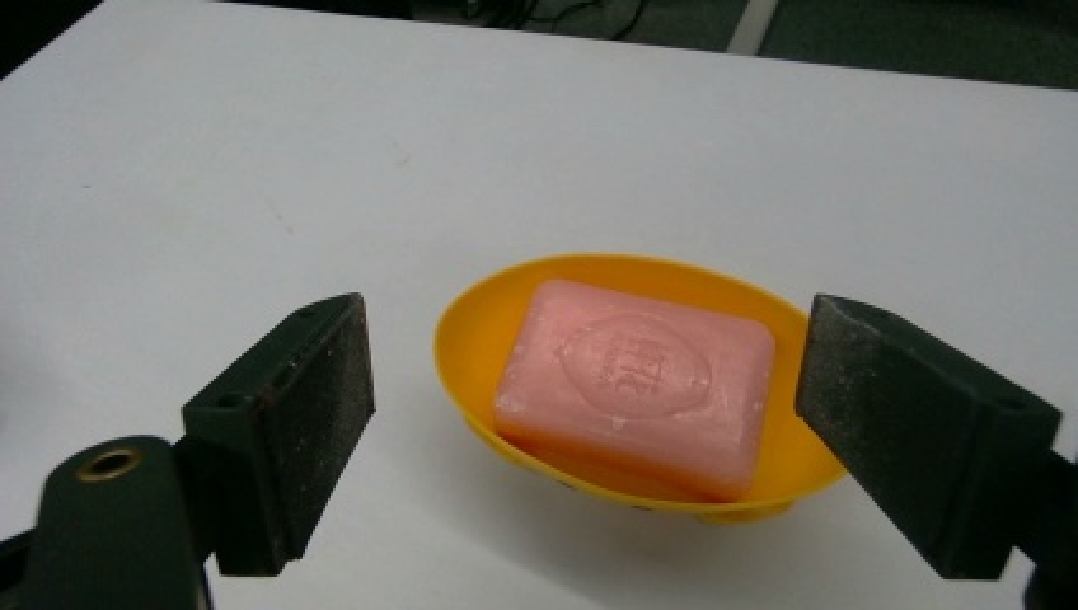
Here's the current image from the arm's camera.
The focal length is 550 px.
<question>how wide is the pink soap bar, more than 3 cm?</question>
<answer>yes</answer>
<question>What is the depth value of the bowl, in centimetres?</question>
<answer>Maybe 15.1 cm.</answer>
